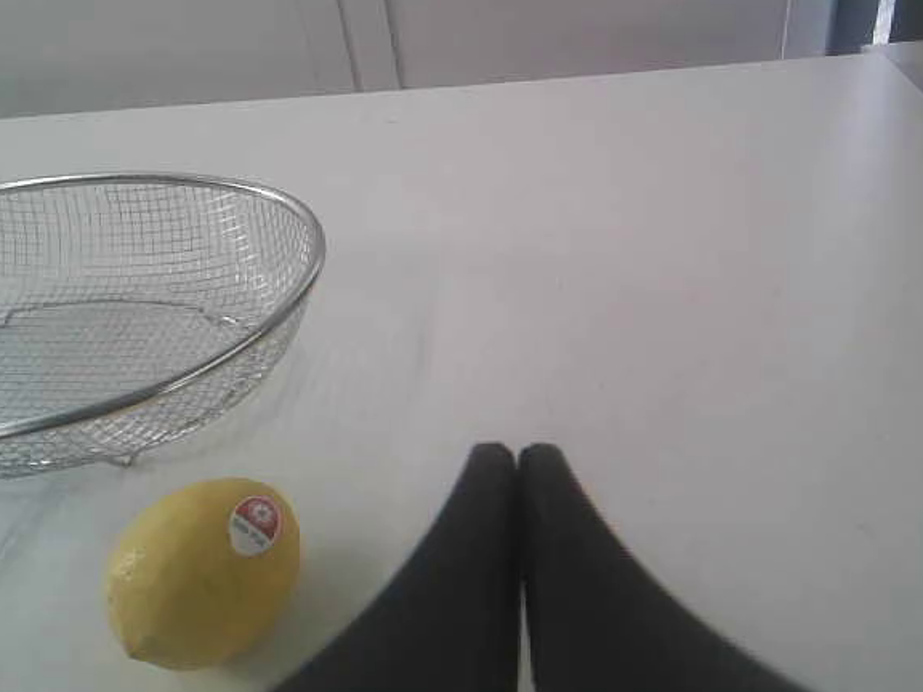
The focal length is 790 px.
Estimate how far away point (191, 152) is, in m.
0.625
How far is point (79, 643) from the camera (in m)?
0.278
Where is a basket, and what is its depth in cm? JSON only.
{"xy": [308, 257], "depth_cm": 37.0}
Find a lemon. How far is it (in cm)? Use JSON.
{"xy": [205, 571], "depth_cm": 24.7}
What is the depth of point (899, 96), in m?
0.635
